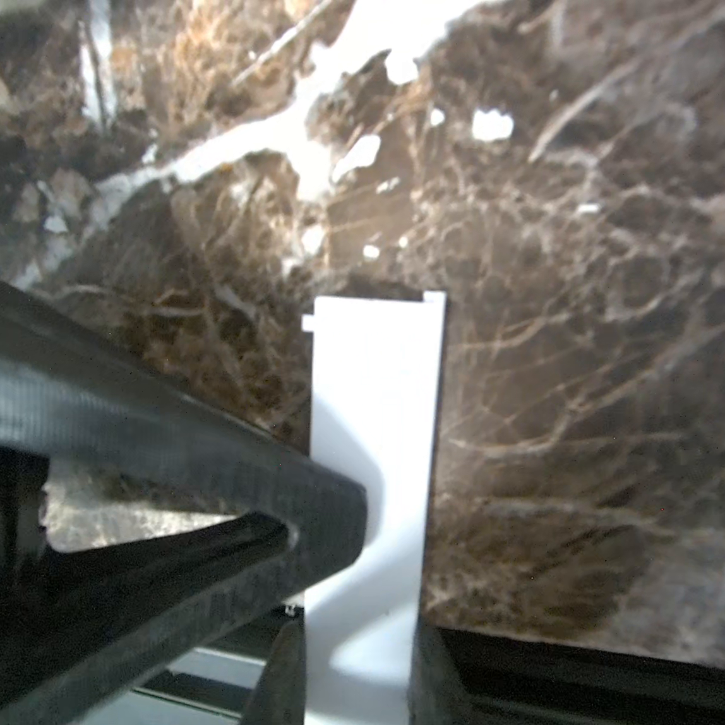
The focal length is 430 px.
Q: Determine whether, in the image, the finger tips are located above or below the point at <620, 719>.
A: above
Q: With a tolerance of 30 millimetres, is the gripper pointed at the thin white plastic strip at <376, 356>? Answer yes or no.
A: no
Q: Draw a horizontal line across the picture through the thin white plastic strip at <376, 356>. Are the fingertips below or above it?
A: below
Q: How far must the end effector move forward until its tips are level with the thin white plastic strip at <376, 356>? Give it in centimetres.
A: 1.4
